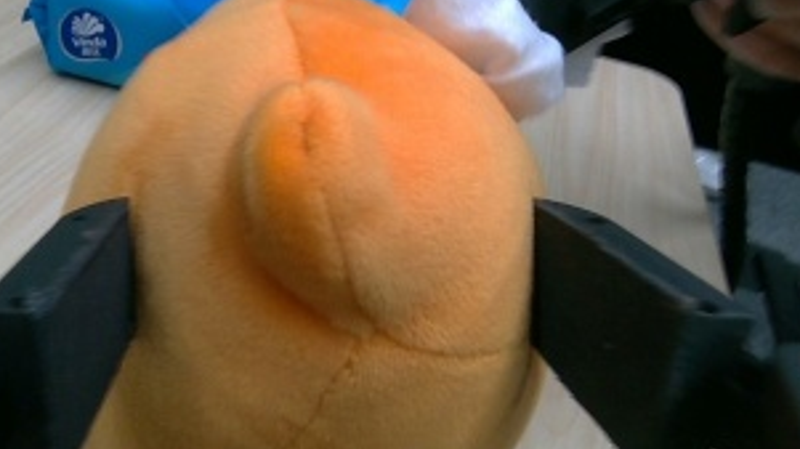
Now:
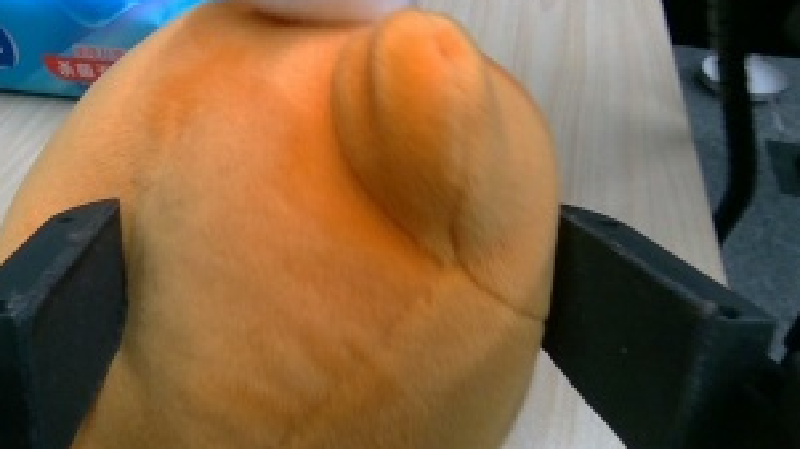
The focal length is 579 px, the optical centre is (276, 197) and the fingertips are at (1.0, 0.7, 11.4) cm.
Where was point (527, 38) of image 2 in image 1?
[566, 114]
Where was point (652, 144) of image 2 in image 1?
[675, 219]
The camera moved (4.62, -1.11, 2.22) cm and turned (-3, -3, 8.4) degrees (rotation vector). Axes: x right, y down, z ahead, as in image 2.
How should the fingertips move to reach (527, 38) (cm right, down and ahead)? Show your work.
In image 1: (566, 114)
Lens distortion: small
Corrected for the turn = (566, 114) rotated by (3, 3, -8.4) degrees = (590, 35)
Shift in x = 590 - 527 = 63 px
Pixels from centre = 590 - 276 = 314 px
Depth = (focal length · move right - pixels from centre · move ahead) / shift = (579 · 4.62 - 314 · 2.22) / 63 = (2674.98 - 697.08) / 63 = 1977.9 / 63 = 31.4 cm
Right of the camera = (x - centre x) · depth / focal length = (527 - 276) · 31.4 / 579 = 13.6 cm
Down from the camera = (y - centre y) · depth / focal length = (38 - 197) · 31.4 / 579 = -8.6 cm
From the fingertips = (right, down, depth) - fingertips = (13.6, -8.6, 31.4) - (1.0, 0.7, 11.4) = (12.6, -9.3, 20.0) cm
Between the fingers? no
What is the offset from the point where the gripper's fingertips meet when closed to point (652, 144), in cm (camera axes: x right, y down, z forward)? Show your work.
In image 1: (675, 219)
Lens distortion: small
Corrected for the turn = (675, 219) rotated by (3, 3, -8.4) degrees = (719, 126)
Shift in x = 719 - 652 = 67 px
Pixels from centre = 719 - 276 = 443 px
Depth = (focal length · move right - pixels from centre · move ahead) / shift = (579 · 4.62 - 443 · 2.22) / 67 = (2674.98 - 983.46) / 67 = 1691.52 / 67 = 25.2 cm
Right of the camera = (x - centre x) · depth / focal length = (652 - 276) · 25.2 / 579 = 16.4 cm
Down from the camera = (y - centre y) · depth / focal length = (144 - 197) · 25.2 / 579 = -2.3 cm
From the fingertips = (right, down, depth) - fingertips = (16.4, -2.3, 25.2) - (1.0, 0.7, 11.4) = (15.4, -3.0, 13.8) cm
Between the fingers? no
